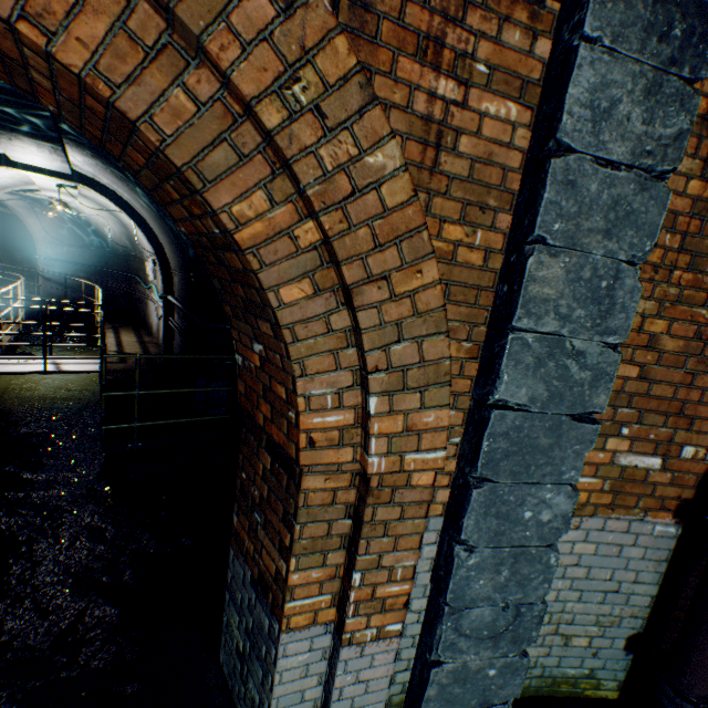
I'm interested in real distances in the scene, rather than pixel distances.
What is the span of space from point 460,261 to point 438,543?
1576 mm

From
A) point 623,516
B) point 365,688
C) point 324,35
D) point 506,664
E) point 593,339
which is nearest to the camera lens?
point 324,35

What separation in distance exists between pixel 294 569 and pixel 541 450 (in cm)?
142

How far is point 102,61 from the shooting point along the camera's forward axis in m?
1.05

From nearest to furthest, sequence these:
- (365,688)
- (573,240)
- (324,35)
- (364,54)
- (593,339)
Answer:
(324,35), (364,54), (573,240), (593,339), (365,688)

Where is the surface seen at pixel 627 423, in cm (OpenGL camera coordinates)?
(165, -42, -213)

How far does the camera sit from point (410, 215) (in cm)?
140

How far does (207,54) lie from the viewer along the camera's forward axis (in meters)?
1.08

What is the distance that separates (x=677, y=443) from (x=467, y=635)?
1721 mm

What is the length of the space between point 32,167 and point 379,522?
8.54 metres

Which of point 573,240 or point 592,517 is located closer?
point 573,240

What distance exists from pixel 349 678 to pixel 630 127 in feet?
9.99

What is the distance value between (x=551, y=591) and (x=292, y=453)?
2021 millimetres

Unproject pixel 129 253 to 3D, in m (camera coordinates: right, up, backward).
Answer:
(-8.08, 3.61, -12.77)

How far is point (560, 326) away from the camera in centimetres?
168

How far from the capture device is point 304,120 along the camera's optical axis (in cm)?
119

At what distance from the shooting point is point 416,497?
1791mm

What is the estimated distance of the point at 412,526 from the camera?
5.99 ft

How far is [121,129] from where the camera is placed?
1.27 m

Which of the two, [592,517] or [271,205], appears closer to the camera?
[271,205]

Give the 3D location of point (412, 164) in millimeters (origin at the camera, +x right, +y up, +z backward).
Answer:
(247, 805, -1503)

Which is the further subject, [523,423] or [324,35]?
[523,423]

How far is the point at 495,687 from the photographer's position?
2.16m
